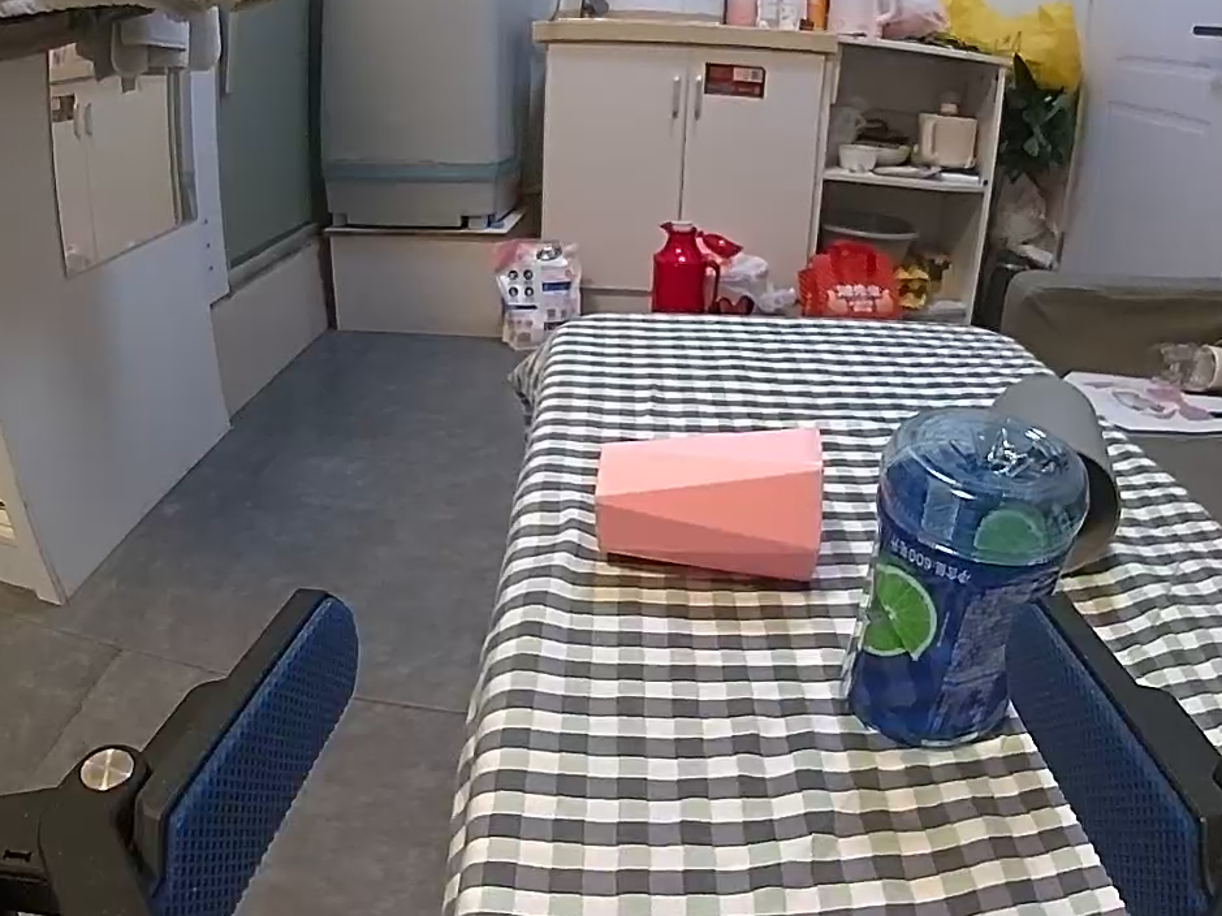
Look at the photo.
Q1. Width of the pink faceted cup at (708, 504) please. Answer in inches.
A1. From the image, the width of the pink faceted cup at (708, 504) is estimated at 2.3 in.

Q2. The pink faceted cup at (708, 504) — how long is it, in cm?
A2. Tip to tip, the pink faceted cup at (708, 504) measures about 9.4 cm.

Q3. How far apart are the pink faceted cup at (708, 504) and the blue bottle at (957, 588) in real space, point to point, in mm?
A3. The 3D distance between the pink faceted cup at (708, 504) and the blue bottle at (957, 588) comes to 124 mm.

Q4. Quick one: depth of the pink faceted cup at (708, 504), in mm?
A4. The distance from the camera to the pink faceted cup at (708, 504) is 326 mm.

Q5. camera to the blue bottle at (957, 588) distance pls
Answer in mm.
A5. The blue bottle at (957, 588) has a depth from the camera of 225 mm.

